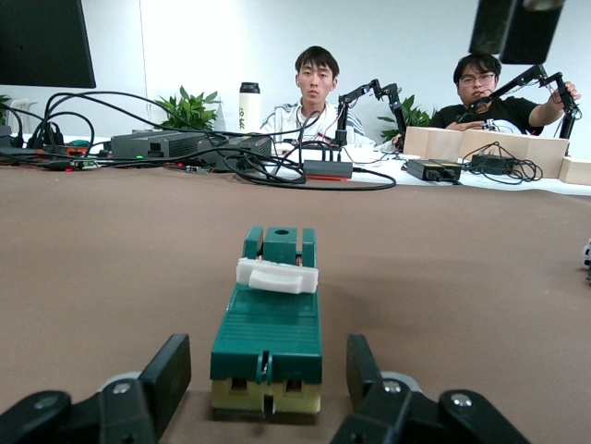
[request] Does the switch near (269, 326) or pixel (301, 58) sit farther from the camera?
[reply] pixel (301, 58)
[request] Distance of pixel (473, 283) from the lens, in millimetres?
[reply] 270
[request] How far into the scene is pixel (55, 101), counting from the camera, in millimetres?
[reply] 726
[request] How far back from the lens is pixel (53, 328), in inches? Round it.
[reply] 8
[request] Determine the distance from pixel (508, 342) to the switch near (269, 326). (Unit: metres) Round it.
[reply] 0.14
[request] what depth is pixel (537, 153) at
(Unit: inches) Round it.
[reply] 33
